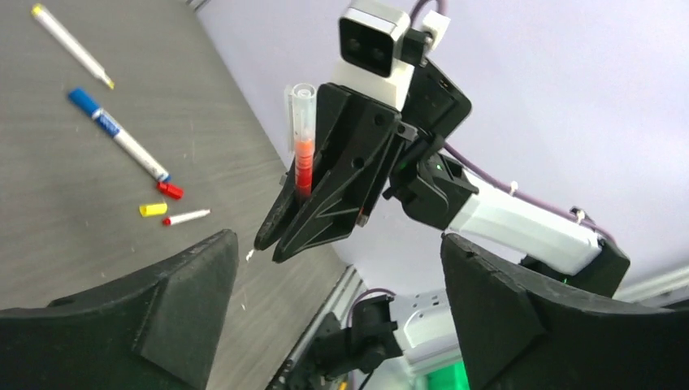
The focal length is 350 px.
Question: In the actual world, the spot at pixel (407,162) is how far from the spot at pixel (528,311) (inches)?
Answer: 10.5 in

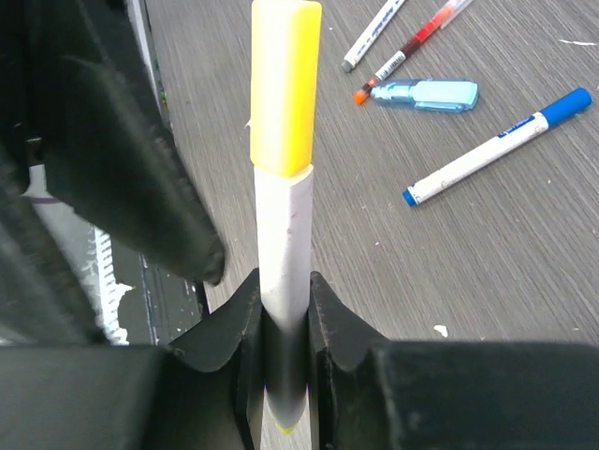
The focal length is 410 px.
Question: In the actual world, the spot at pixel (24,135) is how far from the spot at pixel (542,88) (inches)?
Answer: 13.3 in

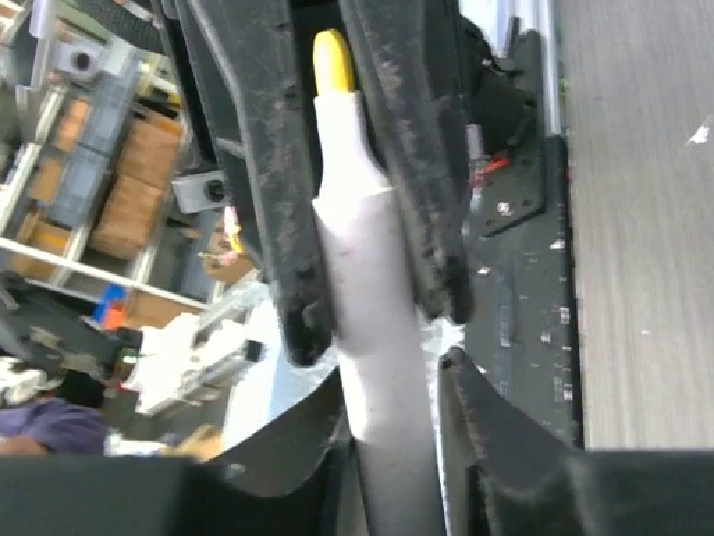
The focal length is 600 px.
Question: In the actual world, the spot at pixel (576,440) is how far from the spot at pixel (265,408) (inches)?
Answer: 18.7 in

